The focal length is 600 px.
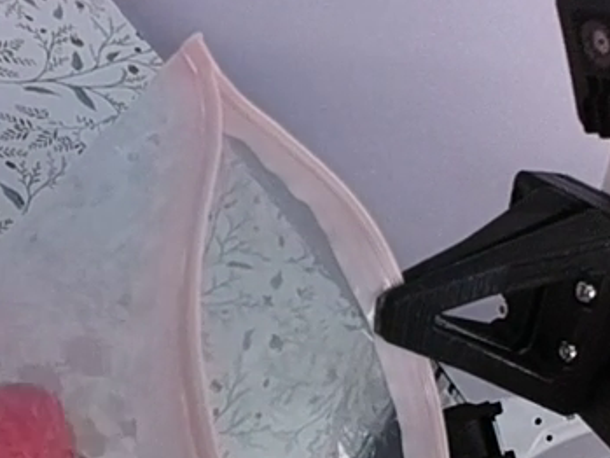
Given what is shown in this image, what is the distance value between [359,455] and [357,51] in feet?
1.439

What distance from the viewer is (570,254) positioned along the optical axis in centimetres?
16.2

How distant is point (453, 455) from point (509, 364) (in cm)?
35.8

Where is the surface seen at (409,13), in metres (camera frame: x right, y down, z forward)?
(0.117, -0.237, 0.621)

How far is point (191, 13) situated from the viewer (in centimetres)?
72.9

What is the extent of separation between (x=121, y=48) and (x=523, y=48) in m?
0.452

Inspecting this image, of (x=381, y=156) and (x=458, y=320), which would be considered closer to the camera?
(x=458, y=320)

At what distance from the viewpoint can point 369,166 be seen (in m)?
0.700

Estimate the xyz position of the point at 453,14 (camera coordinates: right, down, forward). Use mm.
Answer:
(161, -230, 602)

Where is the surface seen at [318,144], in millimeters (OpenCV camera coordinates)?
(17, -103, 718)

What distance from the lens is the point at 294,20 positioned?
67.9cm

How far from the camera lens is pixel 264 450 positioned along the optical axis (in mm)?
501

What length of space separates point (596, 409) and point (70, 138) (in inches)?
19.85

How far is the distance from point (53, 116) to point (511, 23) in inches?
18.60

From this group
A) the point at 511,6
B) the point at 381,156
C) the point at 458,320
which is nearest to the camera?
the point at 458,320

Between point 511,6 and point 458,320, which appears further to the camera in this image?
point 511,6

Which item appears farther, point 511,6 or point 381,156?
point 381,156

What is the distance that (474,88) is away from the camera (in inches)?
24.39

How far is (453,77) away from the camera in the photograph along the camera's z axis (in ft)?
2.052

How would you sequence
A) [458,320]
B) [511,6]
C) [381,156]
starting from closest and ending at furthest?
[458,320] < [511,6] < [381,156]

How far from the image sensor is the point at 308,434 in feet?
1.789

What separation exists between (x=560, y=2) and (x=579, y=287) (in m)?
0.089

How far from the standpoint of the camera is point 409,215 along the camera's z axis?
0.700 meters
